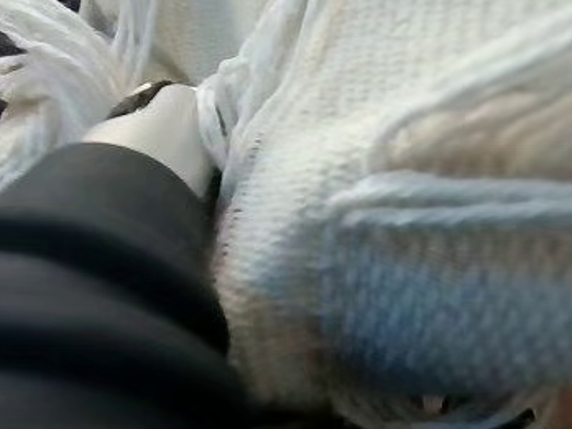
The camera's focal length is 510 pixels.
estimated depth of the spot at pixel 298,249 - 0.068 m
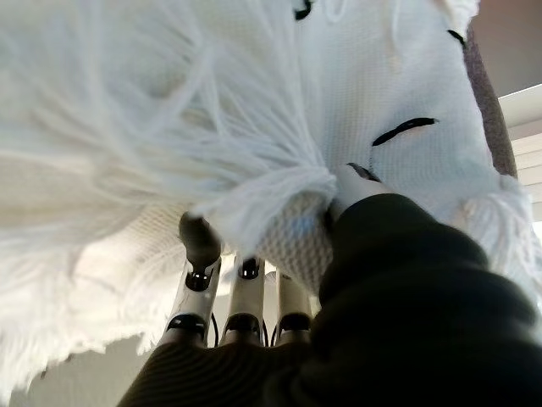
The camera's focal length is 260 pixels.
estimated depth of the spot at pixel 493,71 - 0.725 m
